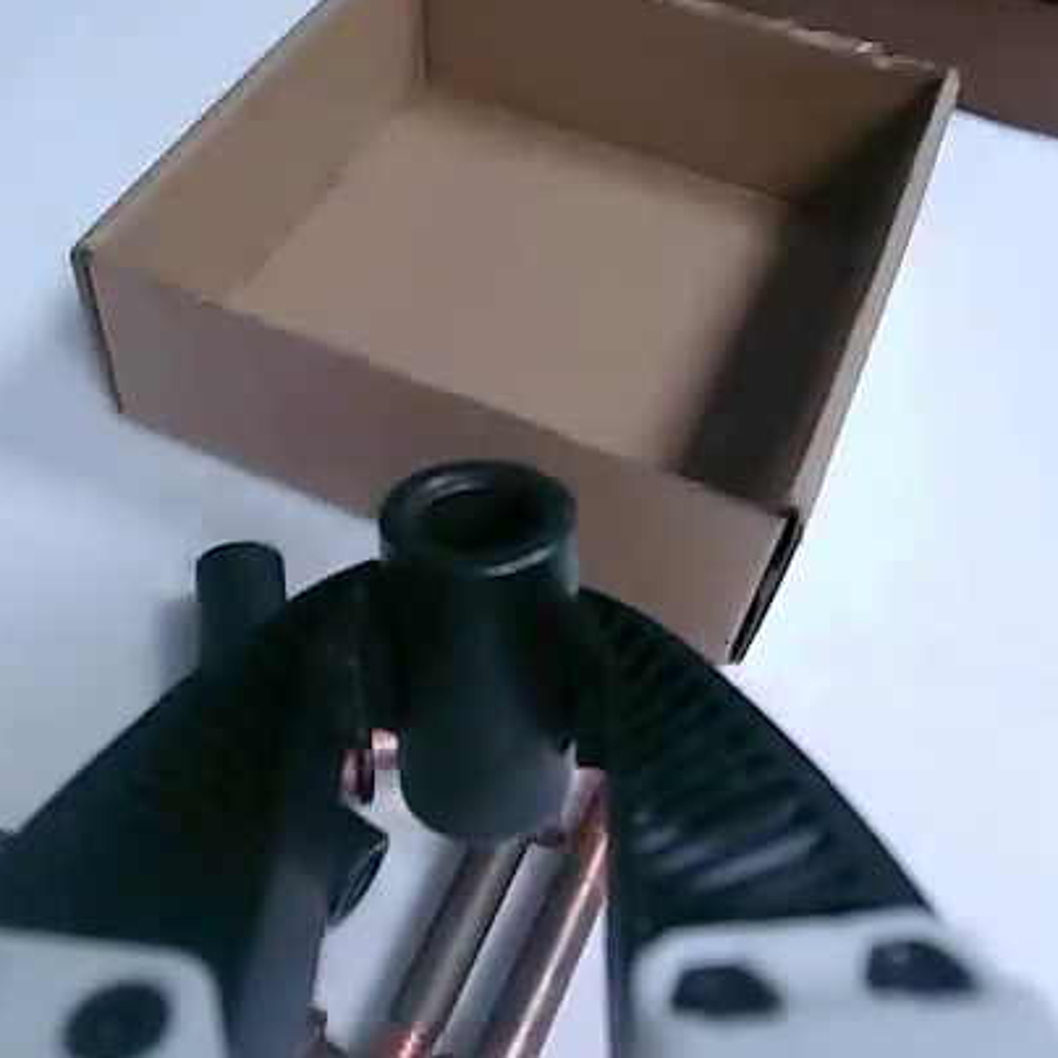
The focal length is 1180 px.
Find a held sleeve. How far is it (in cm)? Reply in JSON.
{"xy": [475, 724], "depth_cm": 12.7}
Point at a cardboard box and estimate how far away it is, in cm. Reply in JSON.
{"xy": [394, 422], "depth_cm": 24.3}
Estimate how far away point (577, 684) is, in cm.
12.8
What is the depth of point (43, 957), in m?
0.078
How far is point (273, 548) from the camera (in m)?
0.238
